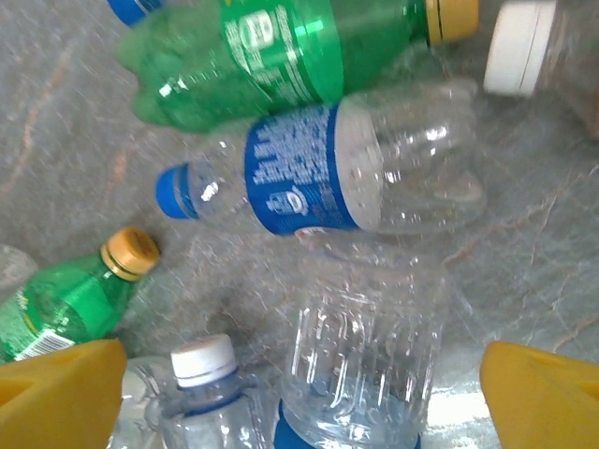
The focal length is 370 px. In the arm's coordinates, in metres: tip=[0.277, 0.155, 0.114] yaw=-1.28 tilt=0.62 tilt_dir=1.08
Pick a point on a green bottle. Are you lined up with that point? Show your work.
Green bottle: pixel (69, 304)
Where the gripper would land if lowered vertically: (374, 301)
Offset right in the image ≈ -0.180 m
Offset up in the image ≈ -0.019 m
Image right, in the arm's axes = (cos(yaw), sin(yaw)) = (cos(-1.28), sin(-1.28)) = (0.287, -0.958)
Image up, in the arm's axes = (-sin(yaw), cos(yaw)) = (0.958, 0.287)
Move = offset right · image right + offset up · image up = -0.180 · (0.287, -0.958) + (-0.019) · (0.958, 0.287) = (-0.070, 0.167) m
Target = tip + move = (0.277, 0.155) + (-0.070, 0.167) = (0.207, 0.322) m
Distance to move = √((-0.070)² + 0.167²) = 0.181 m
Lined up (within 0.02 m)? 0.181 ≥ 0.02, so no
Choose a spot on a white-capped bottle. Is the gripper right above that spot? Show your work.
White-capped bottle: pixel (546, 39)
Where the gripper would land if lowered vertically: (374, 301)
Offset right in the image ≈ 0.058 m
Offset up in the image ≈ 0.092 m
Image right, in the arm's axes = (cos(yaw), sin(yaw)) = (cos(-1.28), sin(-1.28)) = (0.287, -0.958)
Image up, in the arm's axes = (-sin(yaw), cos(yaw)) = (0.958, 0.287)
Move = offset right · image right + offset up · image up = 0.058 · (0.287, -0.958) + 0.092 · (0.958, 0.287) = (0.105, -0.029) m
Target = tip + move = (0.277, 0.155) + (0.105, -0.029) = (0.382, 0.126) m
Distance to move = √(0.105² + (-0.029)²) = 0.109 m
Lined up (within 0.02 m)? 0.109 ≥ 0.02, so no
